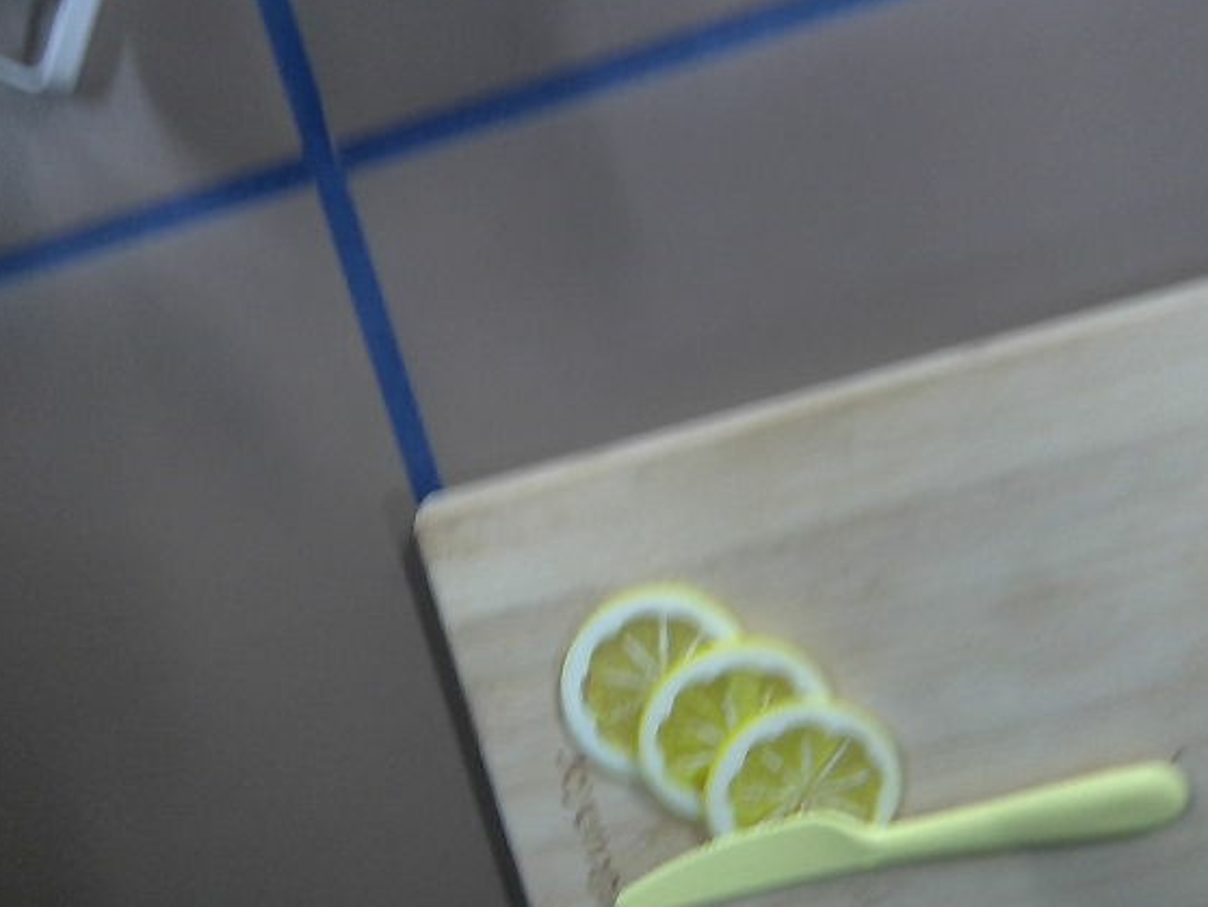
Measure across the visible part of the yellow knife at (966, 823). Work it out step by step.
True size ≈ 16.7 cm
Edges: (644, 877), (1186, 787)
Size in pixels = sqrt((1186 - 644)^2 + (877 - 787)^2) = 549 px
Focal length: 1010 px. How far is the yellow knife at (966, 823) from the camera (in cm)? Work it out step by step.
Depth = focal length * true size / size in pixels = 1010 * 16.7 / 549 = 30.7 cm
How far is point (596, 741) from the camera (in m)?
0.31
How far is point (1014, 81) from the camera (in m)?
0.30
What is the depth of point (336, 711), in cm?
33.0
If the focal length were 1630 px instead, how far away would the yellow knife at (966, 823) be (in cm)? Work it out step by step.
Depth = focal length * true size / size in pixels = 1630 * 16.7 / 549 = 49.6 cm
